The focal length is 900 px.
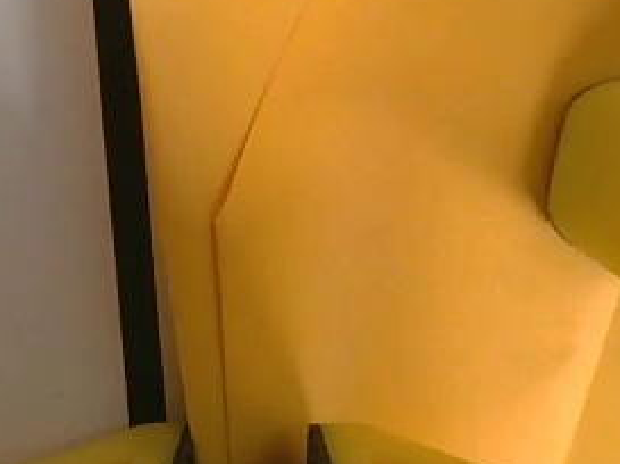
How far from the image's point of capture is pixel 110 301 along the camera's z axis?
0.088 metres

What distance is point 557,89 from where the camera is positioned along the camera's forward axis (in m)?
0.104

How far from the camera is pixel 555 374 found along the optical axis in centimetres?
11.4

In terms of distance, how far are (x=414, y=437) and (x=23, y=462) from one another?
44mm

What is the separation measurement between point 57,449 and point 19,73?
37 mm

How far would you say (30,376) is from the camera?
8.6 cm

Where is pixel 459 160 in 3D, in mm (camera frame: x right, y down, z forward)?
(17, -8, 101)

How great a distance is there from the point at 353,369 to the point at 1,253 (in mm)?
41

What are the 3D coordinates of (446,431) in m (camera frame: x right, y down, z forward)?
(0.016, 0.023, 0.109)

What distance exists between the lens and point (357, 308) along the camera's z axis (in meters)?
0.100

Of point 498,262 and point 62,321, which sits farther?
point 498,262

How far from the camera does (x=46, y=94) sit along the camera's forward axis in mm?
81

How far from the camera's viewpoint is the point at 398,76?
9.5 centimetres

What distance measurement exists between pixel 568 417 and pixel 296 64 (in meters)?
0.058

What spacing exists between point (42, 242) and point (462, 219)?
47 millimetres

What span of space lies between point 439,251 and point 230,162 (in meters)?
0.027

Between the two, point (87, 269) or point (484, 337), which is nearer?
point (87, 269)

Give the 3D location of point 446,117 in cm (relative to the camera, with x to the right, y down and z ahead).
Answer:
(1.5, -1.3, 9.9)

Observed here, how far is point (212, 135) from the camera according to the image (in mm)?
89

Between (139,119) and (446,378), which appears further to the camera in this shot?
(446,378)

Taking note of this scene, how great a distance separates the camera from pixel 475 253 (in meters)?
0.105
